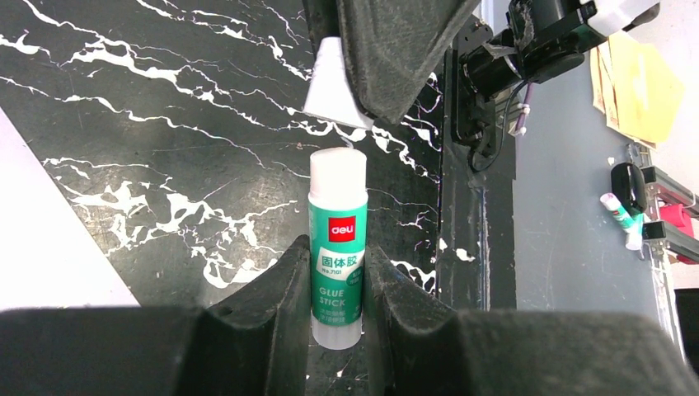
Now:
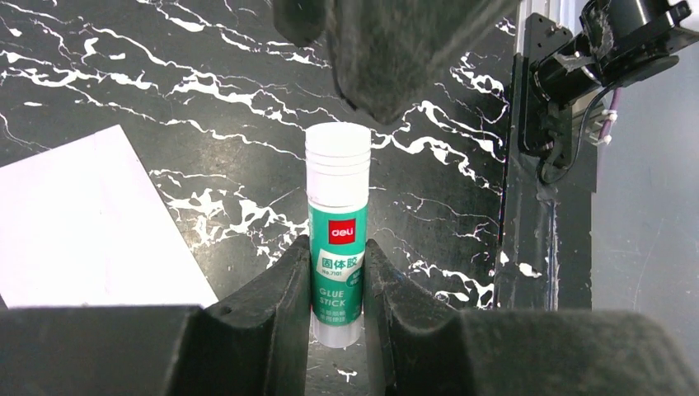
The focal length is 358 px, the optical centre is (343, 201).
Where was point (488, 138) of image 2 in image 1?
[425, 127]
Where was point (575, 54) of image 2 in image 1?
[501, 44]
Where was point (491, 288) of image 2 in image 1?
[433, 275]
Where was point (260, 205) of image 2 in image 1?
[193, 200]
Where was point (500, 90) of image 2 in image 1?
[434, 80]
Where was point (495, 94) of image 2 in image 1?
[430, 84]
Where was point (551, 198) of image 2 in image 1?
[481, 185]
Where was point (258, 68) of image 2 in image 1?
[183, 39]
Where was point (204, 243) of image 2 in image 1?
[125, 247]
